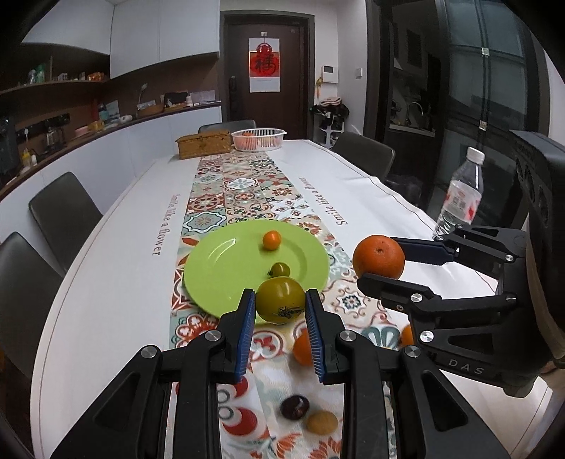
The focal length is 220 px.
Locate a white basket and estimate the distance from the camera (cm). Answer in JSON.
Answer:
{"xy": [259, 138], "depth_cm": 87.0}

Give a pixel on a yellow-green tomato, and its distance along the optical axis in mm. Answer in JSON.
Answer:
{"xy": [280, 299], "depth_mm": 112}

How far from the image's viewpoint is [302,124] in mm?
2248

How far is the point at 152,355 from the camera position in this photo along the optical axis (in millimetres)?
63

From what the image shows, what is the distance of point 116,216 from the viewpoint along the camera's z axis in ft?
1.60

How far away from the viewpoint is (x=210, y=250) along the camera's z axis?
34.8cm

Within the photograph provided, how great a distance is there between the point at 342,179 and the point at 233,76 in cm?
201.2

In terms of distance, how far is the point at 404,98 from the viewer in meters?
2.01

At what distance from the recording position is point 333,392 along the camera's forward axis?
0.601ft

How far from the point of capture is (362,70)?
1.42 m

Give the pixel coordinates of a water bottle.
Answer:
[459,198]

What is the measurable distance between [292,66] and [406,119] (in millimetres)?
1602

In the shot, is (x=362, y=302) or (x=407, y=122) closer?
(x=362, y=302)

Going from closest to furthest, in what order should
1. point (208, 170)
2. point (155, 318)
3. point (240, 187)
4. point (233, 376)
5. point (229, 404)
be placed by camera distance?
point (233, 376) < point (229, 404) < point (155, 318) < point (240, 187) < point (208, 170)

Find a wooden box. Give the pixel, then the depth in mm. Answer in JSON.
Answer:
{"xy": [204, 143], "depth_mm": 883}

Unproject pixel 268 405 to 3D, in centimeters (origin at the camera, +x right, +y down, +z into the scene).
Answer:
(-1.1, 16.8, 17.4)

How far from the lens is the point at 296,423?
157 millimetres

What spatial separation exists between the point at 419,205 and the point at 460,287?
54.38 inches

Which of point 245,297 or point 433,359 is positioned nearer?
point 433,359

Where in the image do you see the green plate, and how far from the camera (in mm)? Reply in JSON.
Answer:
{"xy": [219, 268], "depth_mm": 327}

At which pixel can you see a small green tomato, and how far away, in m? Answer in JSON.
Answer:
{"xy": [280, 269], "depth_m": 0.296}

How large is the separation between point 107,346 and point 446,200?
0.58m

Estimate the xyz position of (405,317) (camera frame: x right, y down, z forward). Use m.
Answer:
(0.175, 0.108, 0.252)
